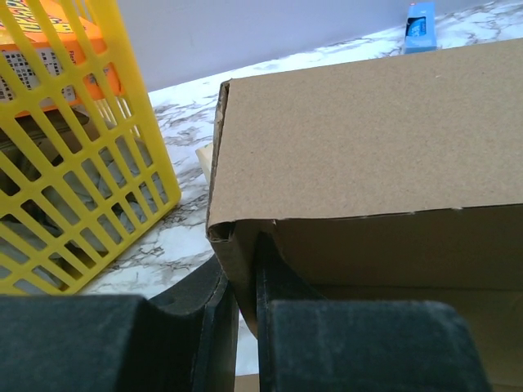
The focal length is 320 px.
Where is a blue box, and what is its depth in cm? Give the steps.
Location: (420, 32)
Endpoints: (406, 28), (435, 26)
Span in pixels = √((435 − 406)² + (28 − 26)²) = 29 px
Real span ≈ 4.4 cm
Depth = focal length × real span ÷ span in pixels = 320 × 4.4 ÷ 29 = 48.6 cm
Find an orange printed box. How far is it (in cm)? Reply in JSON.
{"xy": [20, 64], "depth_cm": 17.9}
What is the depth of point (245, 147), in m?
0.100
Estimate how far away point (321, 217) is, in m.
0.081
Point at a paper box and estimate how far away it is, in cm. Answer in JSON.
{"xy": [378, 167], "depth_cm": 8.7}
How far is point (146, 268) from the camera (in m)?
0.293
